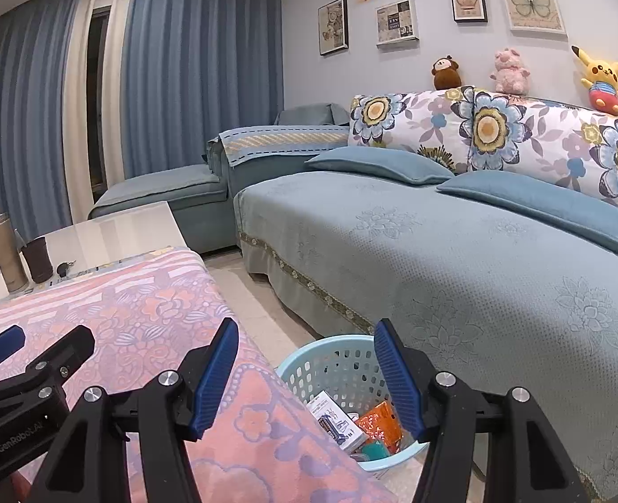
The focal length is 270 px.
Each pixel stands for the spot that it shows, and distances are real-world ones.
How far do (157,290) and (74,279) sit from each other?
0.258m

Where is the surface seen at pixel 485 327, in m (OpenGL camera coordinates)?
(0.267, -0.113, -0.343)

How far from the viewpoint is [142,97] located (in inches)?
66.05

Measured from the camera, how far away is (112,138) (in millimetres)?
1657

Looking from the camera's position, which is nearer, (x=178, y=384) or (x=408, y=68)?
(x=178, y=384)

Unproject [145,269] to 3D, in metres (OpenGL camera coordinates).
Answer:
(-0.296, -0.031, -0.433)

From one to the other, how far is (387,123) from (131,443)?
49.71 inches

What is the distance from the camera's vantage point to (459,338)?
389mm

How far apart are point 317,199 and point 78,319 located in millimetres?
659

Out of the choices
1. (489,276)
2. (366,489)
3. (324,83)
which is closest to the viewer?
(366,489)

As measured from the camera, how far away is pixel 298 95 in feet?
6.884

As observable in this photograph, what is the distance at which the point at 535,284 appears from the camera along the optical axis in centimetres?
31.3

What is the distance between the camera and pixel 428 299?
0.433 meters

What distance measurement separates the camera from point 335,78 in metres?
1.688

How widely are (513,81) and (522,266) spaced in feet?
2.917

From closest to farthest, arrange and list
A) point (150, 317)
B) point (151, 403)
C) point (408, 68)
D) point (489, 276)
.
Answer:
1. point (151, 403)
2. point (150, 317)
3. point (489, 276)
4. point (408, 68)

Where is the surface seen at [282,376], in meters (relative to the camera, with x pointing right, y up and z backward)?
(-0.043, -0.200, -0.407)

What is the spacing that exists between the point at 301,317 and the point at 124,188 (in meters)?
1.273

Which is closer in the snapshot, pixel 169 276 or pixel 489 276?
pixel 489 276

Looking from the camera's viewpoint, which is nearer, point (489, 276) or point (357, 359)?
point (489, 276)

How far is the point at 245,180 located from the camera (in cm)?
116.5

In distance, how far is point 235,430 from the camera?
174 millimetres

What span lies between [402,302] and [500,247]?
0.218 metres
